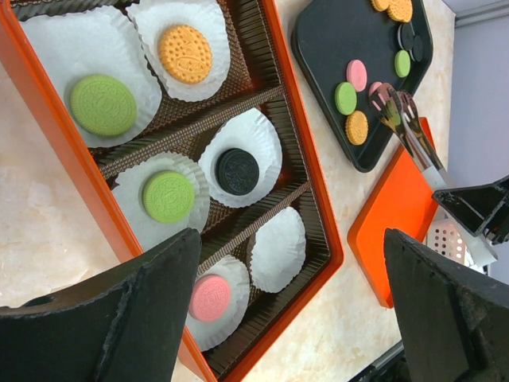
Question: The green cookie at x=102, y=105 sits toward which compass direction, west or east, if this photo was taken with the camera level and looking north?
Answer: west

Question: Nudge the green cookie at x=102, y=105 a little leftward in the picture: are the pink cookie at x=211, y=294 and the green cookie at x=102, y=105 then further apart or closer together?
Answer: further apart

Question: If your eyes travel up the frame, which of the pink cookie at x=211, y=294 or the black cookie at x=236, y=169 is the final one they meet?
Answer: the black cookie

